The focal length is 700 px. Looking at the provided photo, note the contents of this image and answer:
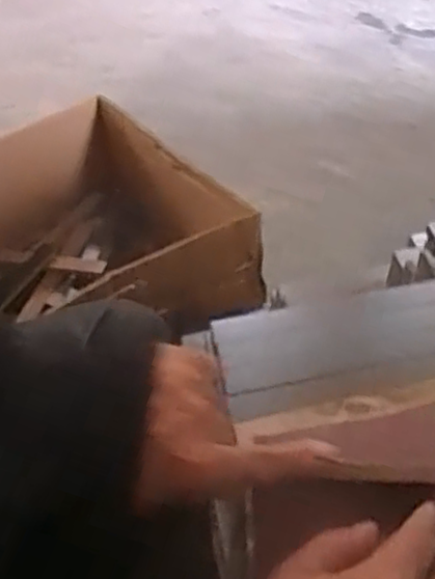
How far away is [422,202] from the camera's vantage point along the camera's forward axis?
1.335 meters

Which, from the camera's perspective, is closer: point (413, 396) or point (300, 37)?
point (413, 396)

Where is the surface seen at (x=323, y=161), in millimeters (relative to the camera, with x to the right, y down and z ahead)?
(225, -272, 1461)

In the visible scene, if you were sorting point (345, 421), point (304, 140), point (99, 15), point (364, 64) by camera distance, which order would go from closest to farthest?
point (345, 421) < point (304, 140) < point (364, 64) < point (99, 15)

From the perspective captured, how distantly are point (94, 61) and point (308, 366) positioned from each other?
146.6cm

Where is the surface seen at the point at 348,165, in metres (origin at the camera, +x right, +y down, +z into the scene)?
(0.275, -0.261, 1.443)

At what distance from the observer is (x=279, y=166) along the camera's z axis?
1445 millimetres

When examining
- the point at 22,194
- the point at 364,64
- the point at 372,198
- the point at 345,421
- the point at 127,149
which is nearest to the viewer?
the point at 345,421

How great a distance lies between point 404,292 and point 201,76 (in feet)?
4.281

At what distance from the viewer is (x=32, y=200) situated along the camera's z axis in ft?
3.566

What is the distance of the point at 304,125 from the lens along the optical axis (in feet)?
5.092

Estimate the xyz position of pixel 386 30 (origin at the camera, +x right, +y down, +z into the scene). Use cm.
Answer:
(46.6, -71.5, 184.2)

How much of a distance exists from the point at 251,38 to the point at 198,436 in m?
1.607

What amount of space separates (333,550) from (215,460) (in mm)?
71

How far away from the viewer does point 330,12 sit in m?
1.885

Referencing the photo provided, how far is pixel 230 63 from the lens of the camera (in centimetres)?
171.0

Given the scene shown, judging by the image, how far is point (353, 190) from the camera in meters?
1.390

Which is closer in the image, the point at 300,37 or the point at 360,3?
the point at 300,37

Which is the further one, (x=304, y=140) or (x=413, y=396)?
(x=304, y=140)

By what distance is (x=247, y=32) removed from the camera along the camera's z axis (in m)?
1.811

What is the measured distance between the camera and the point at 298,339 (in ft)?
1.578

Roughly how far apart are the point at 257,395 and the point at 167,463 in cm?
11.5

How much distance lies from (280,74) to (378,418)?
138.9 cm
